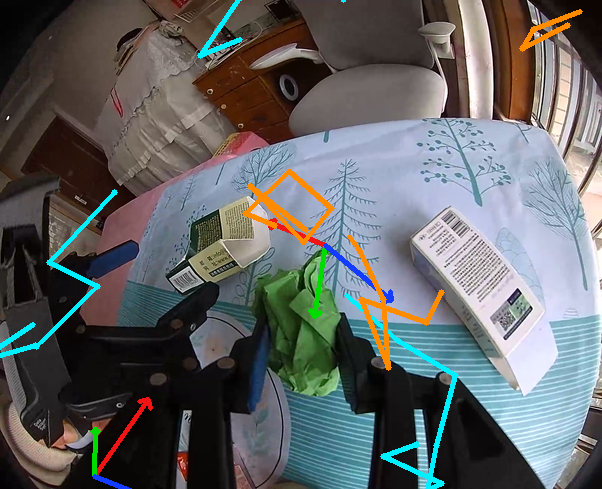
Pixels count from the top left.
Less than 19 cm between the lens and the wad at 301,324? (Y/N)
Y.
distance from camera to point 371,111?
49.0 cm.
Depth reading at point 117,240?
93.6 cm.
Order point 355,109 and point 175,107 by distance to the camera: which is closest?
Point 355,109.
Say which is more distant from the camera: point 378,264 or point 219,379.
Point 378,264.
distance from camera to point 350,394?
7.4 cm.
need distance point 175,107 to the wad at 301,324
139.2 cm.
